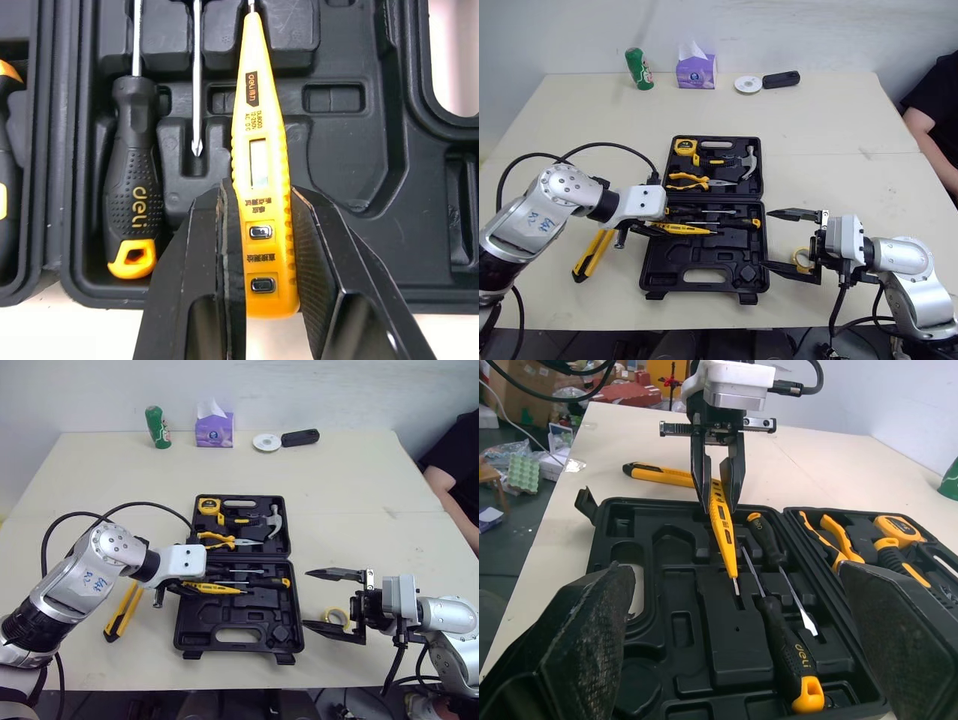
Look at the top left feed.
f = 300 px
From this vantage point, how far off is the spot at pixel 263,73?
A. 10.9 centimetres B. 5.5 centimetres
A. 10.9 centimetres
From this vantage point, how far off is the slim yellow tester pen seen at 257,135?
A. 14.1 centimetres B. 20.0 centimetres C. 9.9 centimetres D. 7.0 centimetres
C. 9.9 centimetres
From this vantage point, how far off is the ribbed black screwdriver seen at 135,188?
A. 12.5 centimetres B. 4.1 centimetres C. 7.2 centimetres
A. 12.5 centimetres
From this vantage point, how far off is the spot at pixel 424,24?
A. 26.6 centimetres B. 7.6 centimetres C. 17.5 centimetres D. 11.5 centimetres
D. 11.5 centimetres
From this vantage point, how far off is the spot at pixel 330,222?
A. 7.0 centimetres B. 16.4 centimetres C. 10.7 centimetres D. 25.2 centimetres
A. 7.0 centimetres
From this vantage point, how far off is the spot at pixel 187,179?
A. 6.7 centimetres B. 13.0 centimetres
B. 13.0 centimetres
